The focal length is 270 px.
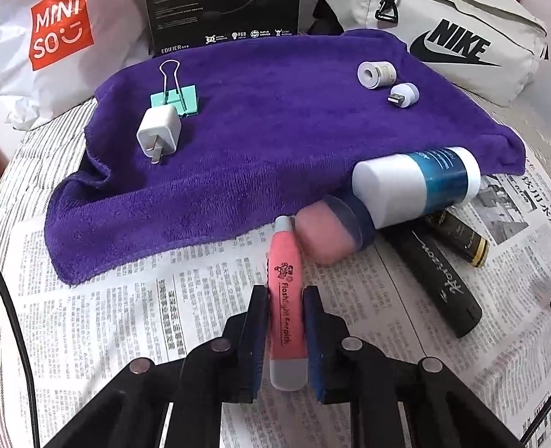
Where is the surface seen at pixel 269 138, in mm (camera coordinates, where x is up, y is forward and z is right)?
(62, 186, -4)

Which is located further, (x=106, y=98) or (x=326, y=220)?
(x=106, y=98)

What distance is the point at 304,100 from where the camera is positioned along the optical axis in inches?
8.56

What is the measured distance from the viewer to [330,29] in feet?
1.10

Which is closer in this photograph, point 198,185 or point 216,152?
point 198,185

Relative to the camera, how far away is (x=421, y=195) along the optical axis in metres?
0.12

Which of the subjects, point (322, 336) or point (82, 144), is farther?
point (82, 144)

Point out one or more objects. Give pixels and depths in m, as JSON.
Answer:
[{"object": "mint binder clip", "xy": [174, 97], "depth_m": 0.198}, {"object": "pink-ended tube", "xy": [326, 235], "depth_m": 0.128}, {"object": "purple towel", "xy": [267, 134], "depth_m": 0.189}, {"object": "newspaper", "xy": [117, 316], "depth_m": 0.119}, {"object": "pink flashlight earpick pen", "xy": [285, 307], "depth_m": 0.113}]

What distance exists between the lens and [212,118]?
202 millimetres

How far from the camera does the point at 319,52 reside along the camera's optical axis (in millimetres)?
255

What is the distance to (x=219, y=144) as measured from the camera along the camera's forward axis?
0.602 ft

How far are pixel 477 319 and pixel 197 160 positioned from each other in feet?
0.66

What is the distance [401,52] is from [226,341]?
34.1 cm

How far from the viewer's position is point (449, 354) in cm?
10.4

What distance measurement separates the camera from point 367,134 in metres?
0.19

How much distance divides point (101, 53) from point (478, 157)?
15.79 inches

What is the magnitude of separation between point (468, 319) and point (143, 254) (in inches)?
7.14

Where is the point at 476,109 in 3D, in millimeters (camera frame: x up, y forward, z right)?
(110, 179, 189)
